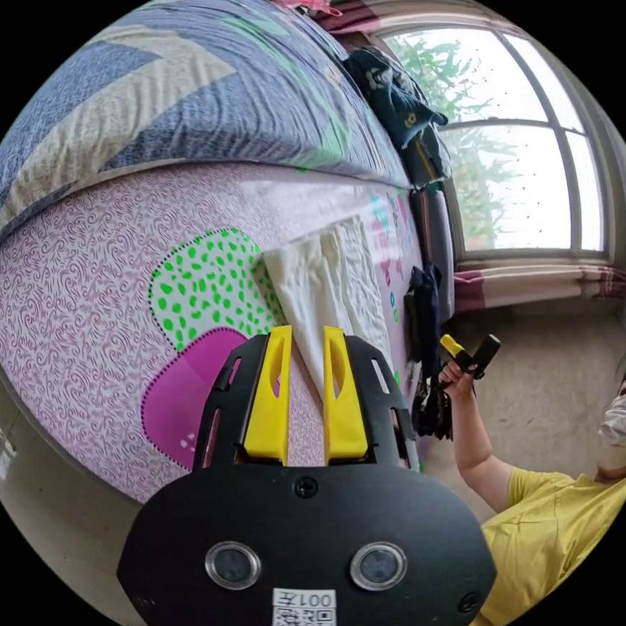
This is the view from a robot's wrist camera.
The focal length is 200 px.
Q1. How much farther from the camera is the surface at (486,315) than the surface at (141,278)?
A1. 1236 millimeters.

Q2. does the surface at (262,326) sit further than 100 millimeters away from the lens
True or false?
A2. True.

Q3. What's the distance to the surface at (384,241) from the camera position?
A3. 473 millimeters.

